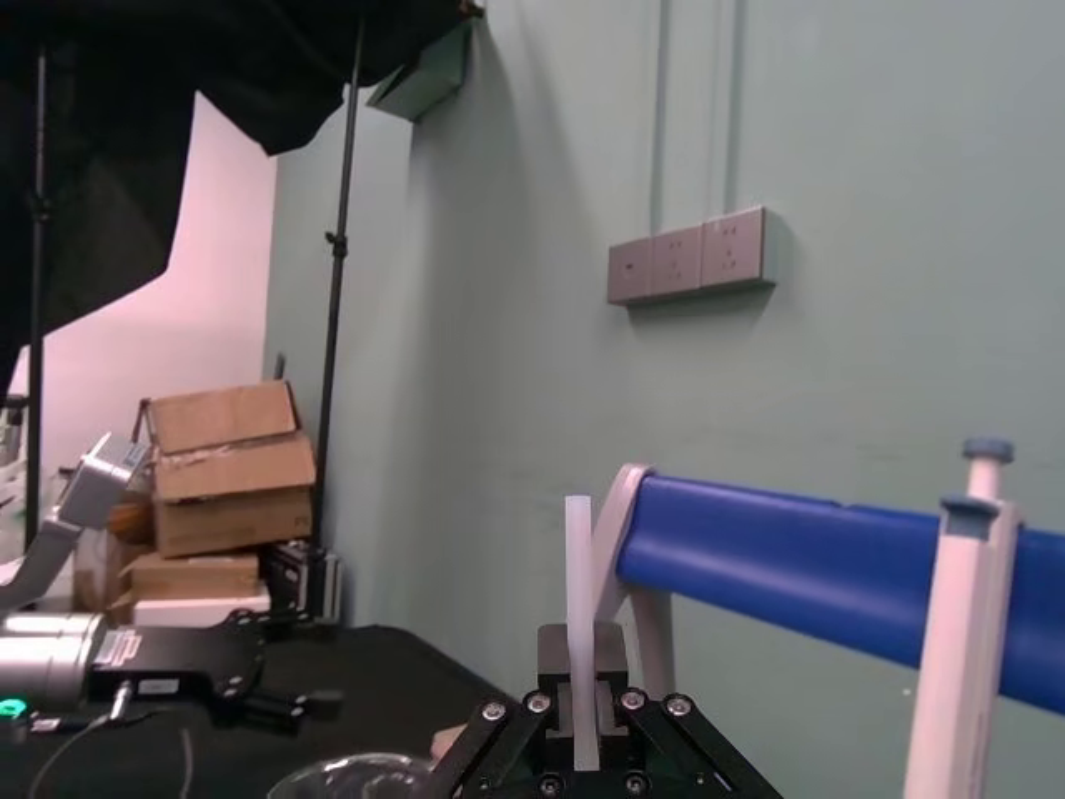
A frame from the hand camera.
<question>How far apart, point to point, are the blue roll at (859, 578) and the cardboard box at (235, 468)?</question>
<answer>1756 millimetres.</answer>
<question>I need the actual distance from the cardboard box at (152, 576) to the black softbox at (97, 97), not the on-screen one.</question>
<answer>1101 millimetres.</answer>
